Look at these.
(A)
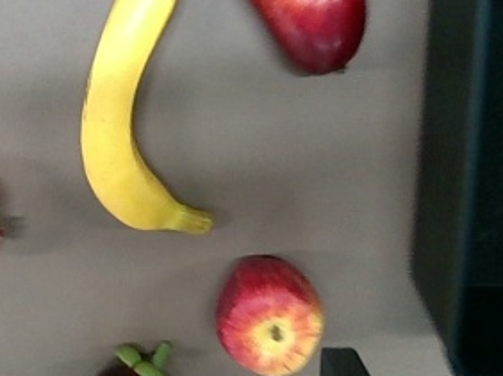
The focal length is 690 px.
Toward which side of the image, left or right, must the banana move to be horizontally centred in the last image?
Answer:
Right
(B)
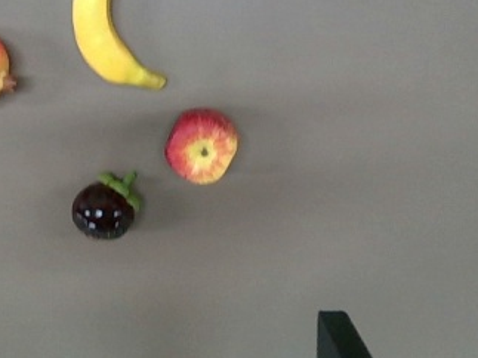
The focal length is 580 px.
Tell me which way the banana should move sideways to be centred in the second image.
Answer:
Right
